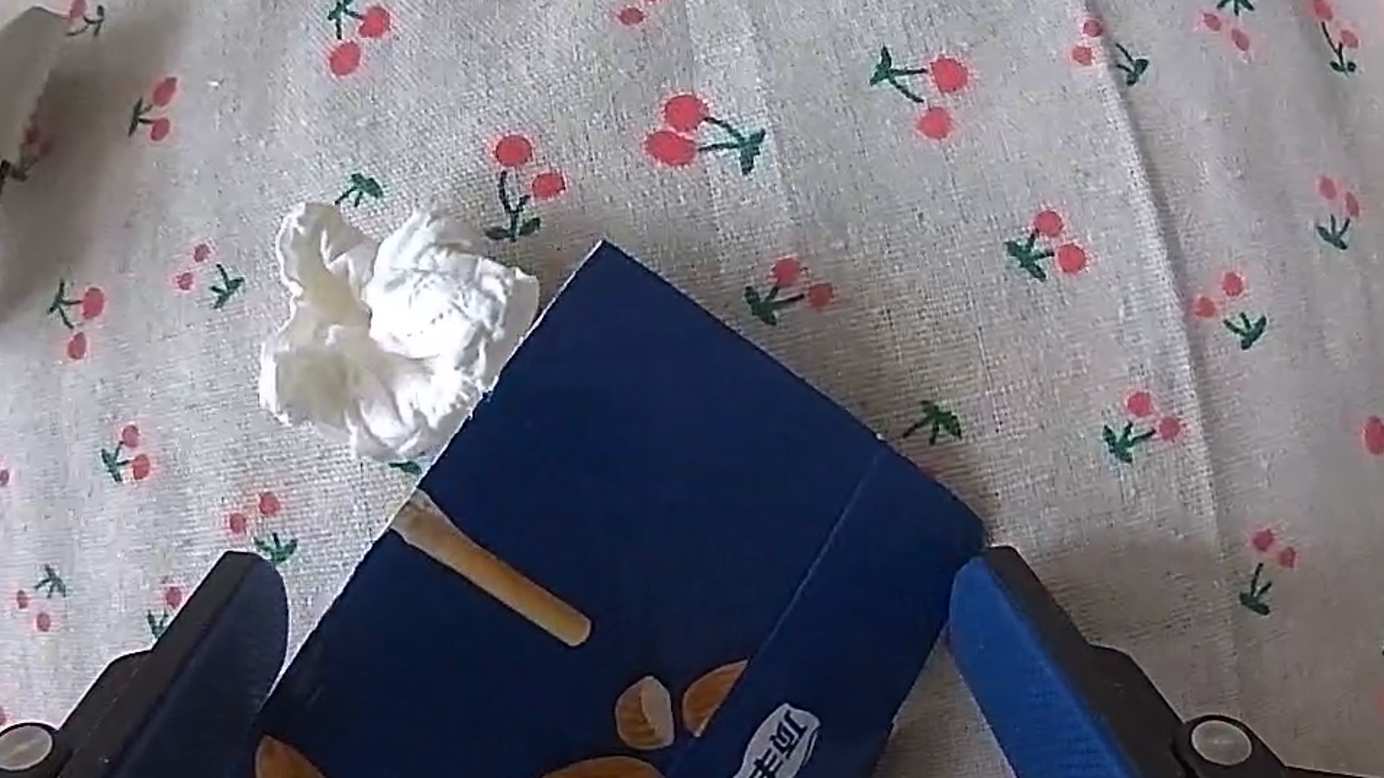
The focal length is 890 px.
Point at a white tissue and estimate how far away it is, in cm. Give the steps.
Position in the image: (402, 326)
Opposite edges: (383, 459), (415, 215)
Apparent size = √((415 - 383)² + (459 - 215)²) = 246 px
Real size ≈ 3.8 cm
Depth = focal length × real size / apparent size = 890 × 3.8 / 246 = 13.7 cm
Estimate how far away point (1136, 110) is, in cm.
12.5
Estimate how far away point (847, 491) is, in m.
0.107
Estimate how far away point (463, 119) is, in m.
0.143
